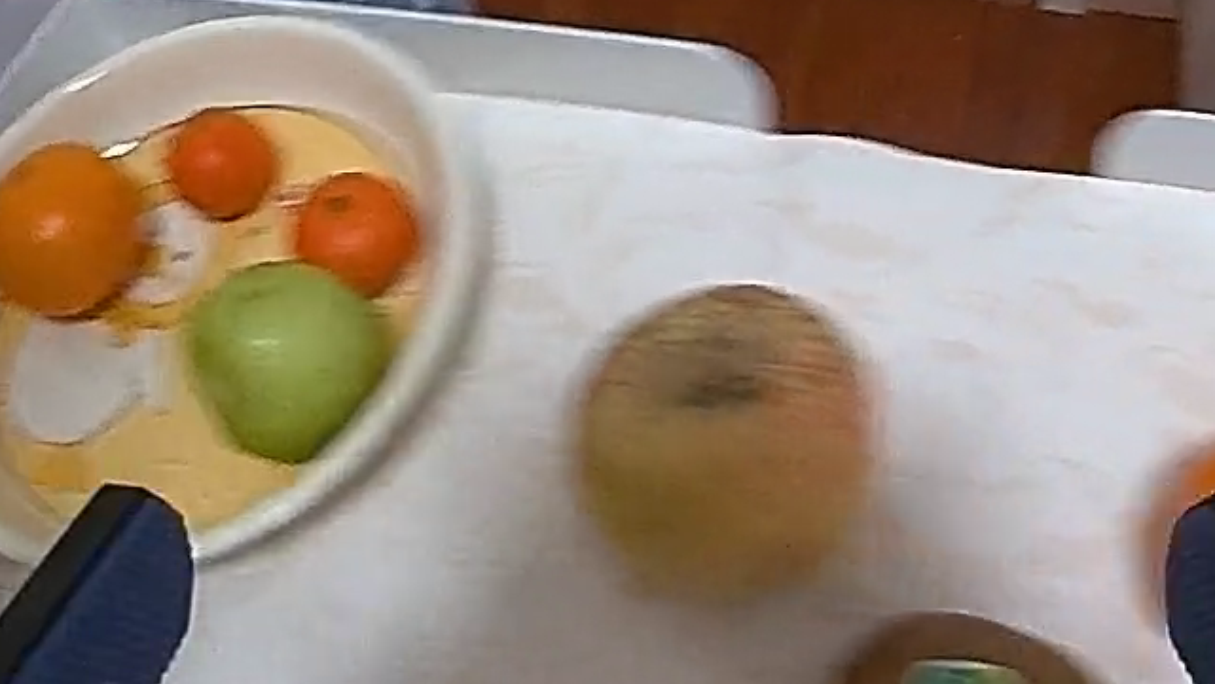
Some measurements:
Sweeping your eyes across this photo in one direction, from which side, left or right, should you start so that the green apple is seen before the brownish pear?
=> left
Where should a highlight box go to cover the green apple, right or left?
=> left
